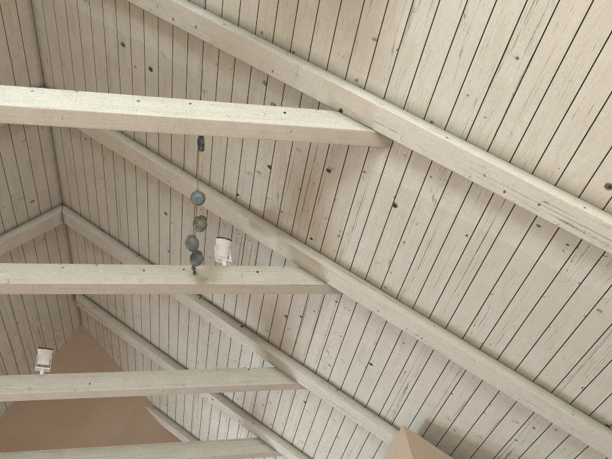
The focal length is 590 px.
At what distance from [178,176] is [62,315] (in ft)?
5.01

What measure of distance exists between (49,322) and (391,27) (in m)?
2.52

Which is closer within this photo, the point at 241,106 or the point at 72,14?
the point at 241,106

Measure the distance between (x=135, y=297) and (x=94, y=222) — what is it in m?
0.41

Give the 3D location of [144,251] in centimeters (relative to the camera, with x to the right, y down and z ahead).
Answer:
(-72, 10, 267)

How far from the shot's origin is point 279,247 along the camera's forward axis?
6.83 feet

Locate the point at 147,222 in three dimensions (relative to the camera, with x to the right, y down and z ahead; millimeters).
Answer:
(-673, -26, 2547)

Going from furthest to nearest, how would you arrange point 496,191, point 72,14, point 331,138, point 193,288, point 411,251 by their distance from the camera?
point 72,14 > point 193,288 > point 411,251 > point 331,138 > point 496,191

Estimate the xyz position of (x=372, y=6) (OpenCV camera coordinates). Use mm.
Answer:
(163, -536, 1537)

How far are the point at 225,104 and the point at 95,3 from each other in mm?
805

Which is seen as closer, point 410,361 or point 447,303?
point 447,303

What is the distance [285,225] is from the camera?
2.07 meters

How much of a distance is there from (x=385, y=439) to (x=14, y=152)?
75.2 inches

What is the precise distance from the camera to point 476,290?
5.71 ft

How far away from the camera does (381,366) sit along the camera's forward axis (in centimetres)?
213

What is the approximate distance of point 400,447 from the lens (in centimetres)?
213

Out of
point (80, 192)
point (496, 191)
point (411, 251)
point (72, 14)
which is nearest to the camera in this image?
point (496, 191)

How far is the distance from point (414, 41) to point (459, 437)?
135 cm

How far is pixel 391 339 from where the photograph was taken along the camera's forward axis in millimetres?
2038

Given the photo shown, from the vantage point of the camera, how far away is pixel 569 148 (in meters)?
1.41

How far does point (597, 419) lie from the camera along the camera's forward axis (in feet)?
5.58

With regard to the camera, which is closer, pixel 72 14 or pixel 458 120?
pixel 458 120

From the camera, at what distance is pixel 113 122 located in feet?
4.92
